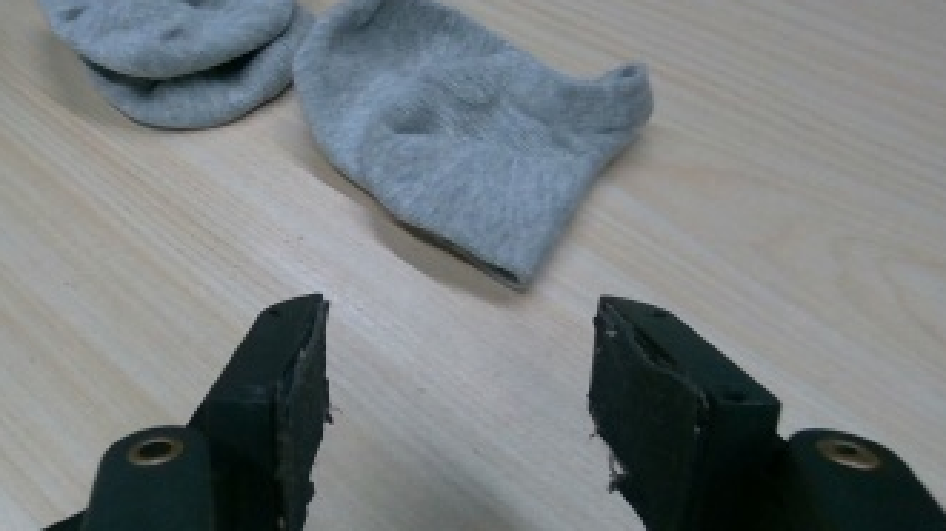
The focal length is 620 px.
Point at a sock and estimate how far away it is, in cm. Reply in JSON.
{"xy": [475, 138], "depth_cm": 17.9}
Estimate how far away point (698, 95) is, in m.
0.206
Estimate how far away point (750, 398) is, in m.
0.067
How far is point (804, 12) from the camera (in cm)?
23.5
